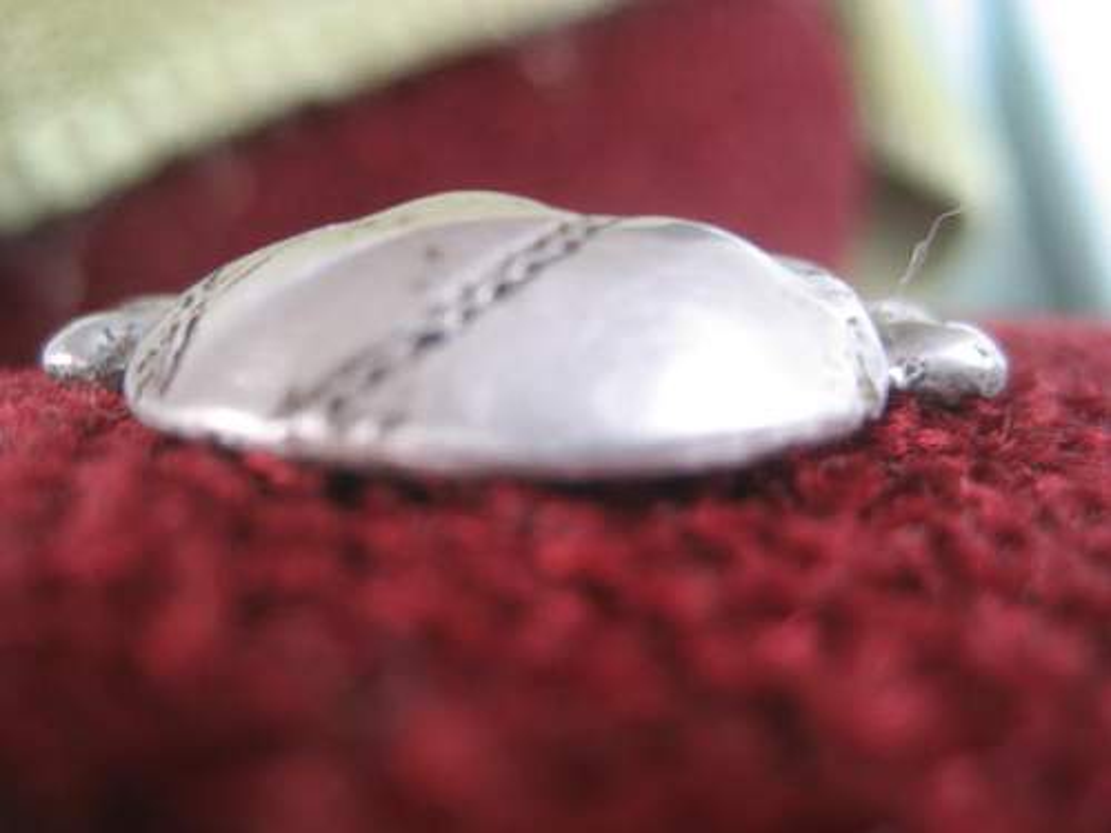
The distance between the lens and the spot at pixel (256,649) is 35 mm.
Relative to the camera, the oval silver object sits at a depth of 41 mm.
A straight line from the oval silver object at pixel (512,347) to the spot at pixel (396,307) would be 3 mm long.
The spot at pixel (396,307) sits 42 mm from the camera.
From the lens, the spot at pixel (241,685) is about 34 mm away.
